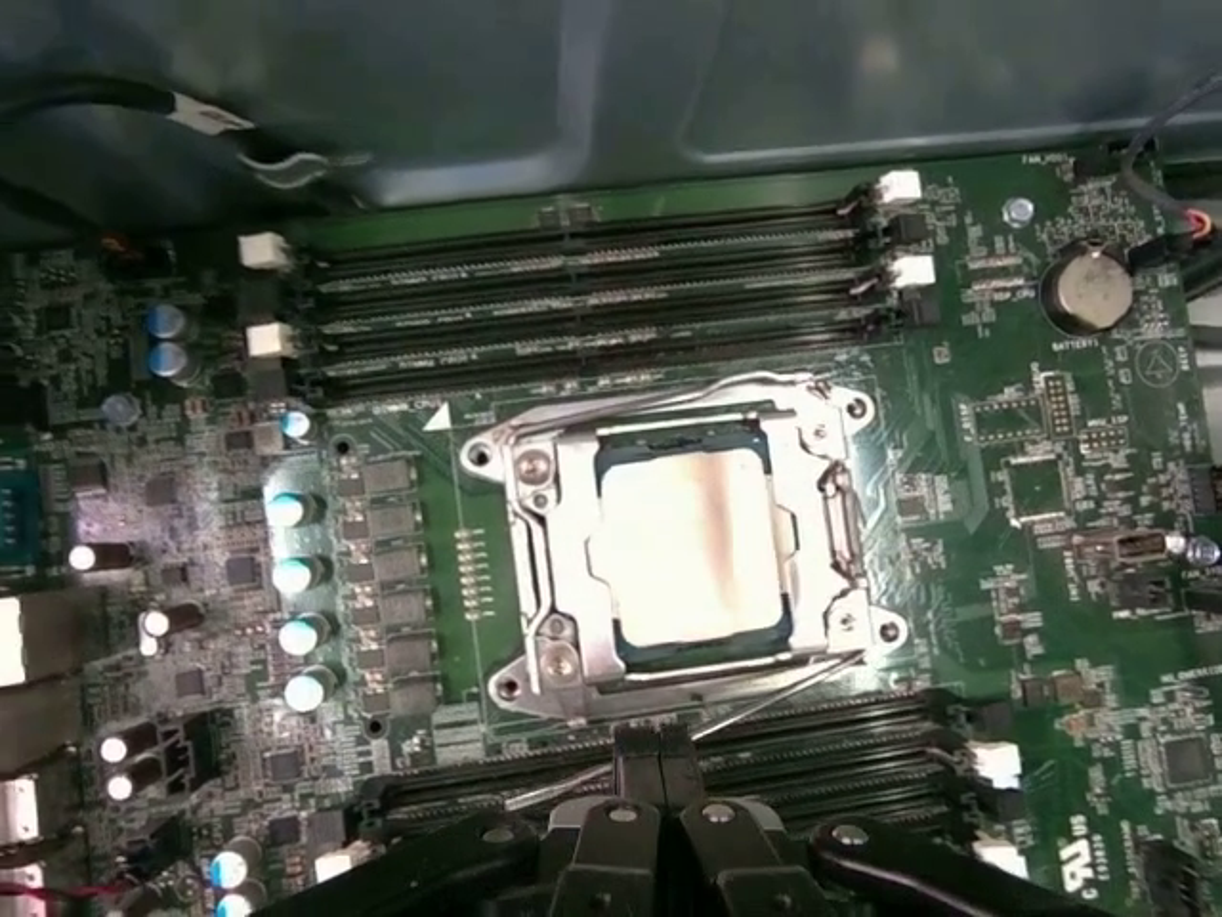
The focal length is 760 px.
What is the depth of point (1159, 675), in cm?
19.3
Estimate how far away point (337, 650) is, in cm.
17.7
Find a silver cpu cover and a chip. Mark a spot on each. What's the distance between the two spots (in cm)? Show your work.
Silver cpu cover: at (684, 520), depth ≈ 17.7 cm
Chip: at (1186, 755), depth ≈ 19.2 cm
Difference across the image ≈ 14.4 cm
Depth difference = 19.2 - 17.7 = 1.5 cm
Total distance = √(difference across the image² + depth difference²) = √(14.4² + 1.5²) = 14.5 cm
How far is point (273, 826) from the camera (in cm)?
17.2
